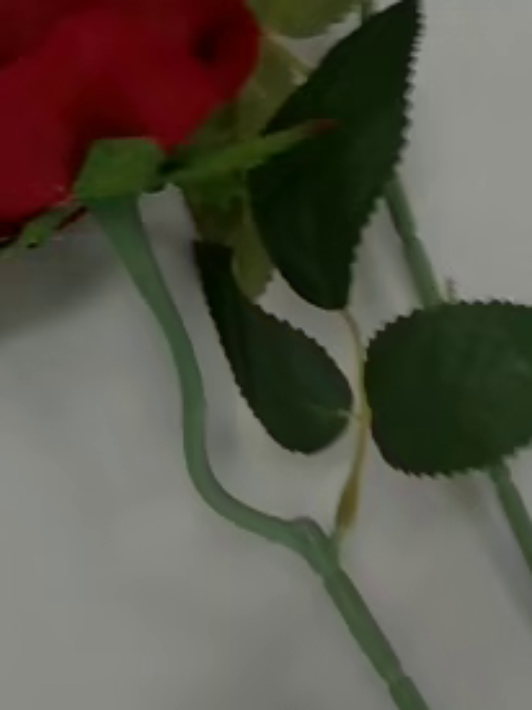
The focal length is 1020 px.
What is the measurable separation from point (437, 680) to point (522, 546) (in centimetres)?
4.1

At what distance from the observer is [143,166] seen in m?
0.174

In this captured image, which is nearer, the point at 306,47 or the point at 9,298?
the point at 9,298

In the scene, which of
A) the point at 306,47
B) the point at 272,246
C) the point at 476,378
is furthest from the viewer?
the point at 306,47

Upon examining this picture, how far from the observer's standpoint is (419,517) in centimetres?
25.0

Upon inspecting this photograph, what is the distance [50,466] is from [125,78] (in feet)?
0.293

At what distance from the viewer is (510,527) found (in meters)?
0.260

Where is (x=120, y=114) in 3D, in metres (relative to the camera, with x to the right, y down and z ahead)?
(-0.023, -0.039, 0.168)

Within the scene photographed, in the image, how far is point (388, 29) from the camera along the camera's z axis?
199 mm

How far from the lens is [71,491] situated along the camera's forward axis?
0.722ft

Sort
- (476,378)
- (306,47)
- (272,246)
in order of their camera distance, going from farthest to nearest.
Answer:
(306,47)
(272,246)
(476,378)

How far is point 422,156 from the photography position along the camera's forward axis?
265 mm

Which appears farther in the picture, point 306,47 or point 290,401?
point 306,47

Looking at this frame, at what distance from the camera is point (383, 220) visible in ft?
0.843

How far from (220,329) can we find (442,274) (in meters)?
0.066

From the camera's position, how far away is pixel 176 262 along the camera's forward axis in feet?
0.771

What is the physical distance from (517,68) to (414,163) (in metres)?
0.047

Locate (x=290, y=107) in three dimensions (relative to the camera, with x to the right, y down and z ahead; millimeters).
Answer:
(5, -50, 207)

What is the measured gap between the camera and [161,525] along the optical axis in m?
0.226

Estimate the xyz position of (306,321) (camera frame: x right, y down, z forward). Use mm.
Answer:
(10, -8, 245)

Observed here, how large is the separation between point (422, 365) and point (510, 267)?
92 mm

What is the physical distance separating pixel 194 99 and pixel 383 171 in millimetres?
39

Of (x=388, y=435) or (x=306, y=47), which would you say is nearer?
(x=388, y=435)
